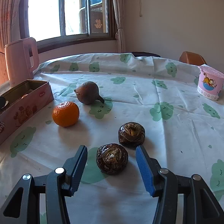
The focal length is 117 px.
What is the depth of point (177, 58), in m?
1.836
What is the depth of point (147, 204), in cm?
9.0
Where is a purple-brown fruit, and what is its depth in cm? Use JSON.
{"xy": [88, 92], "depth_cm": 21.5}
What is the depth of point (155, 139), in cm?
15.9
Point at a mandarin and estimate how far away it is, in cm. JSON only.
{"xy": [65, 113], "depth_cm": 17.0}
